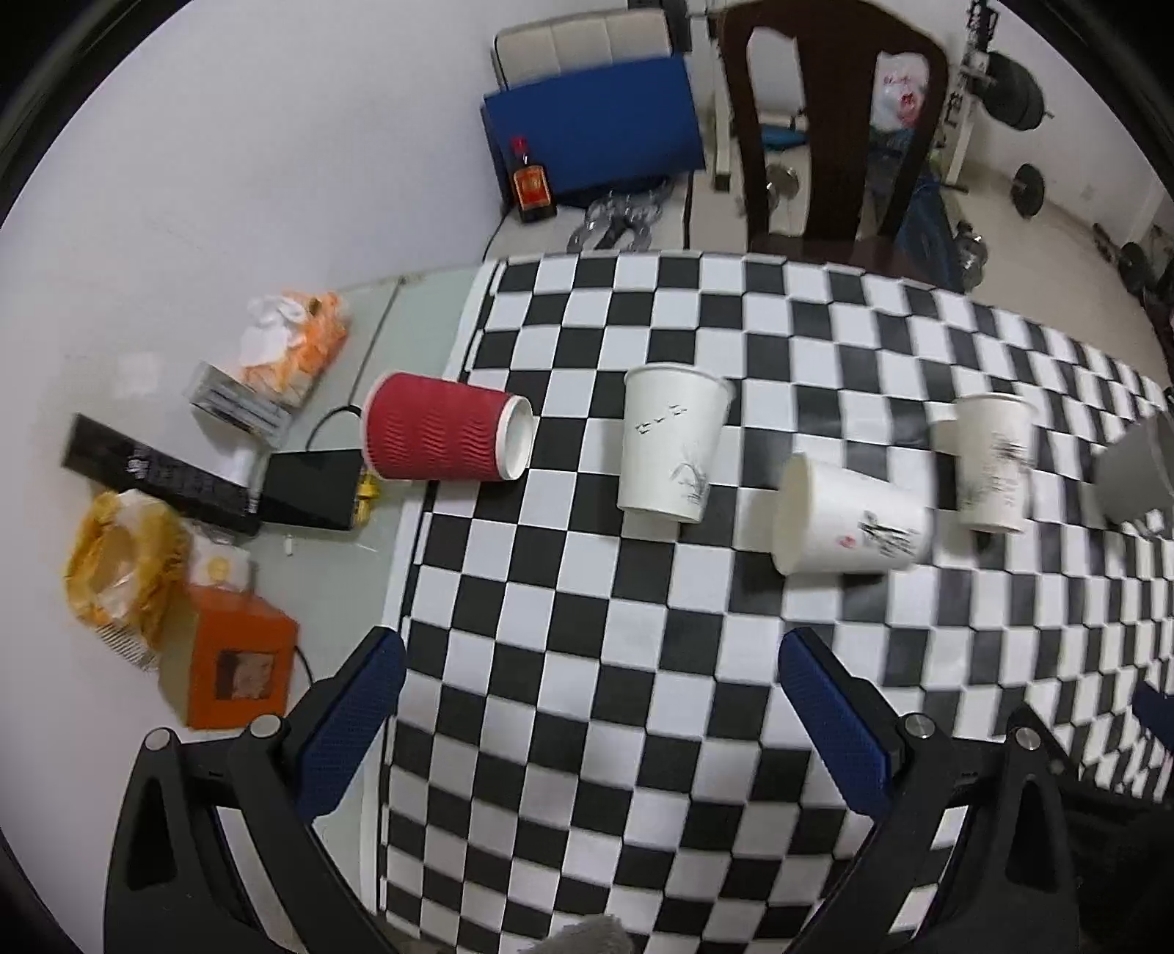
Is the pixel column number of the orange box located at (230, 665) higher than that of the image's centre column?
no
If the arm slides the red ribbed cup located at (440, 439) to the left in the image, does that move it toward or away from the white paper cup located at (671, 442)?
away from
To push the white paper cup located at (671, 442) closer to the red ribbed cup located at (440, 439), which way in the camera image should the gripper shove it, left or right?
left
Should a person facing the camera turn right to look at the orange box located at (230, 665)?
yes
